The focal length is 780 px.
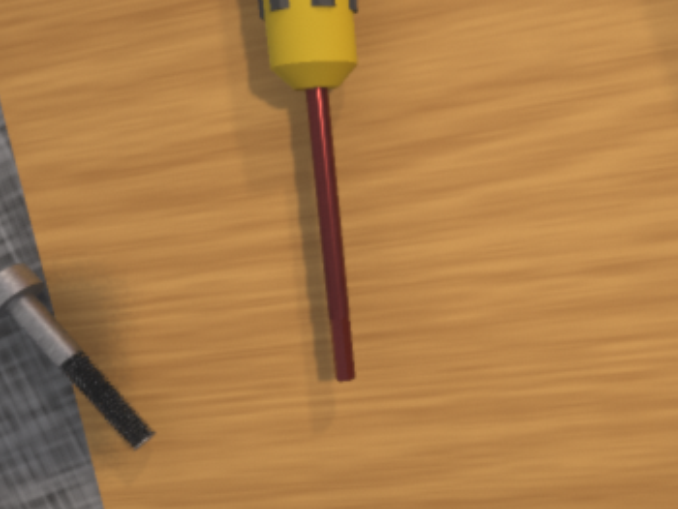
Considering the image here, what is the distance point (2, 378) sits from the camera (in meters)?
0.148

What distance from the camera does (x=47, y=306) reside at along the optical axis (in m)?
0.143

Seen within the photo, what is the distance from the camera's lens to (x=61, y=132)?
137 mm

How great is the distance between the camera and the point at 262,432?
13.5 centimetres

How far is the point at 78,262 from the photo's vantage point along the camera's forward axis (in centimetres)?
14.0

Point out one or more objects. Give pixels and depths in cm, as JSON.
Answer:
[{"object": "screwdriver", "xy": [310, 31], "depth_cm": 11.0}, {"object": "bolt", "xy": [59, 343], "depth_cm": 13.6}]

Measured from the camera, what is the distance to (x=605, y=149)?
0.369 feet

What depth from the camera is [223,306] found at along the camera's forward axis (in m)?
0.133

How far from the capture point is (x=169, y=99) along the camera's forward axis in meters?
0.131
